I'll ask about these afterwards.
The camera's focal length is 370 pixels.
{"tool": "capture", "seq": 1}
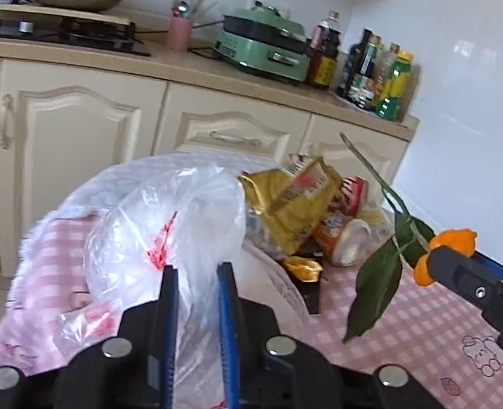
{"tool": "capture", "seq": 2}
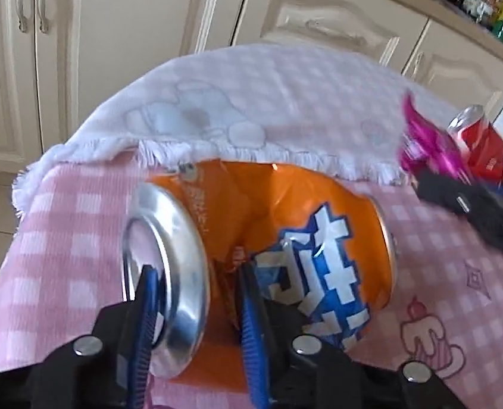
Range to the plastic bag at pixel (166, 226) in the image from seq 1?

14.3 cm

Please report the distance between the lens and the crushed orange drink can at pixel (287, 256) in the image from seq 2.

12.7 cm

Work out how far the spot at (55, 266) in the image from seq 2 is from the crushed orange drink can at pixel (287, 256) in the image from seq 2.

9.5 cm

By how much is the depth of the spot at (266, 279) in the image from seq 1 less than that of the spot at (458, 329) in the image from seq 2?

4.0 cm

